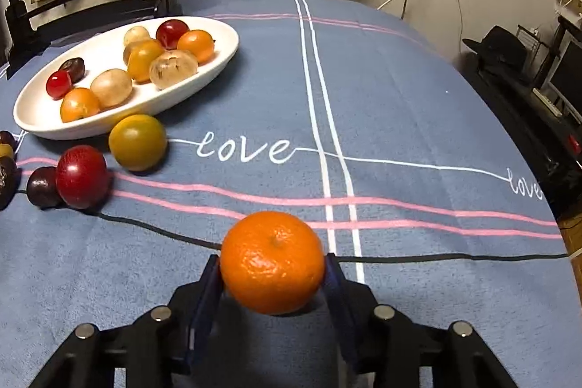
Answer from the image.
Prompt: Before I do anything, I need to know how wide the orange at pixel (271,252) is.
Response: 0.043 m.

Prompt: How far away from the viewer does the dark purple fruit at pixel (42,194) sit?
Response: 0.135 m.

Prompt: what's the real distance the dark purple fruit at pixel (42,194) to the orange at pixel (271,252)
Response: 0.160 m.

